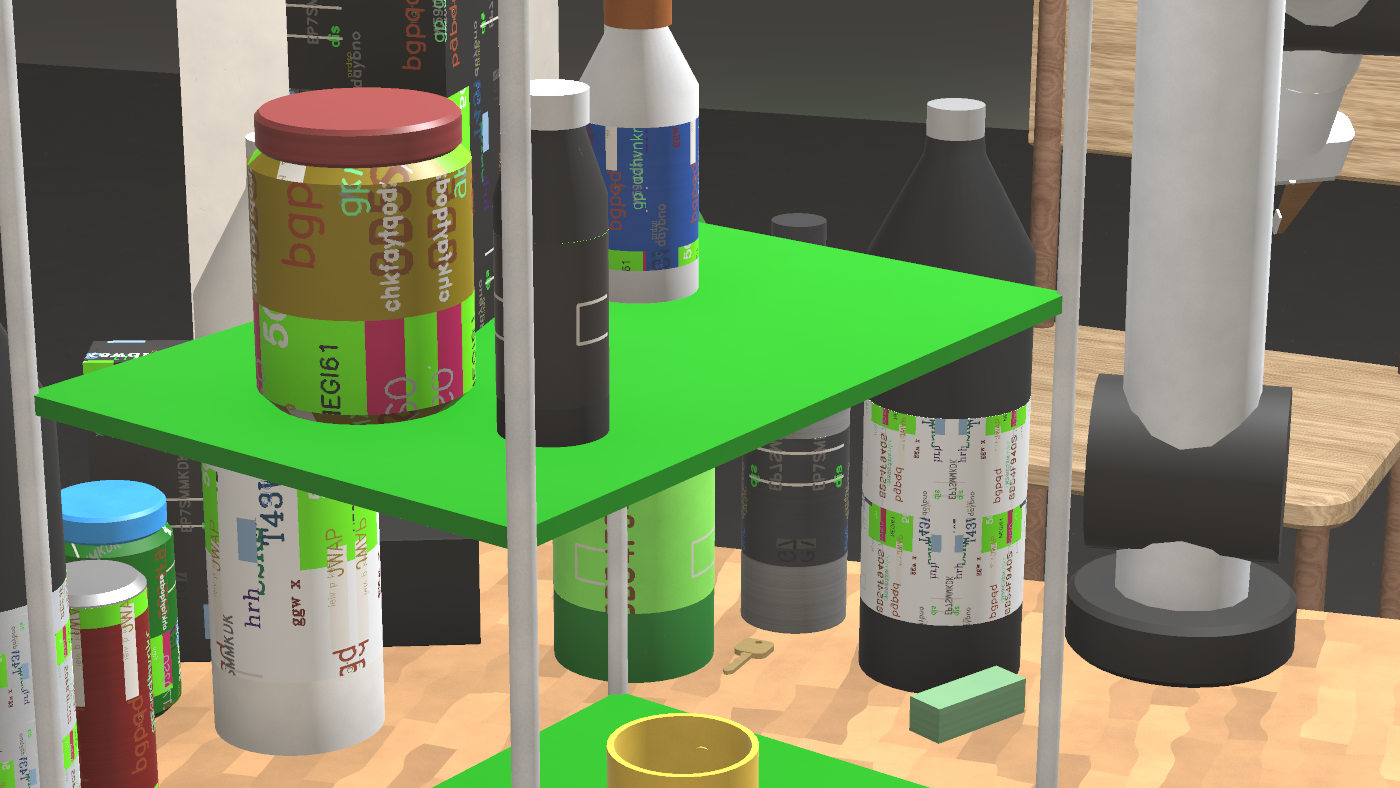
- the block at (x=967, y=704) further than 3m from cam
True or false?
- false
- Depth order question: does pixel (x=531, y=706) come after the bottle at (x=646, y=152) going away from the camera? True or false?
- false
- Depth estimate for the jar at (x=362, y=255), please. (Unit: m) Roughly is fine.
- 1.1m
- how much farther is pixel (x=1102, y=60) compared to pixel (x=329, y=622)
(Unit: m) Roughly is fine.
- 1.4m
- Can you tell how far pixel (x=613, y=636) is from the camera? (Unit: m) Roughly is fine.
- 1.5m
